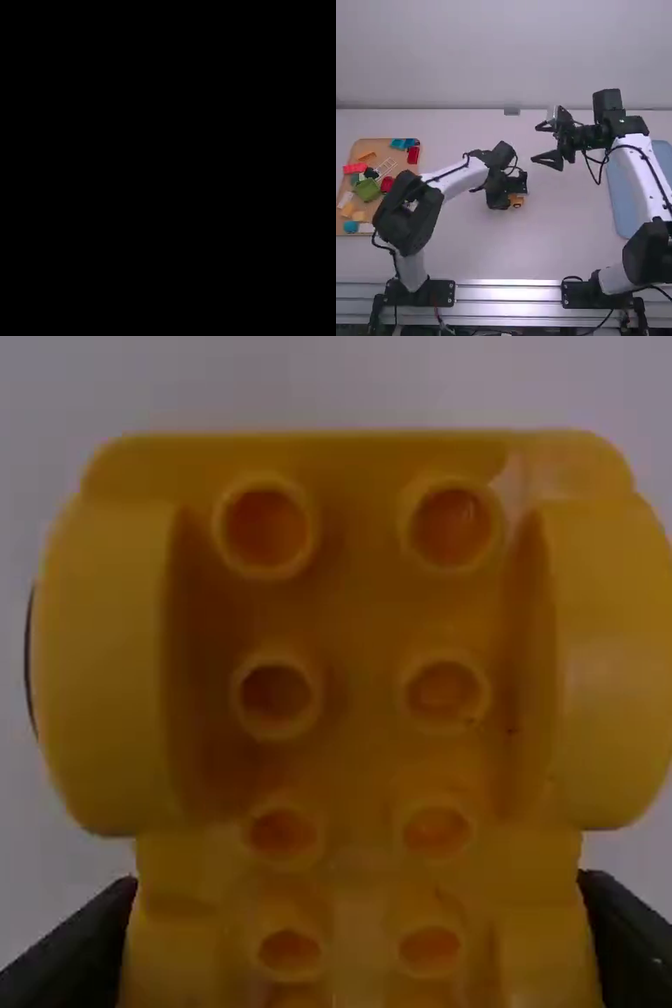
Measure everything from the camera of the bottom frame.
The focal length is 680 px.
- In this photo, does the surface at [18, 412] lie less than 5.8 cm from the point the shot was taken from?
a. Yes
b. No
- b
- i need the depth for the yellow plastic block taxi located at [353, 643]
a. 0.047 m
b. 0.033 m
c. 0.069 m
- c
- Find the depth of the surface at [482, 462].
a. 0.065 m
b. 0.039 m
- a
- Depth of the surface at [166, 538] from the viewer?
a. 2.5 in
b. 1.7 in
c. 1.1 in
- a
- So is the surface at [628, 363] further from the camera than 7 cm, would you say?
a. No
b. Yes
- b
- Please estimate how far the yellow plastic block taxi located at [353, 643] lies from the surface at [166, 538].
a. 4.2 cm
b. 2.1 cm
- b
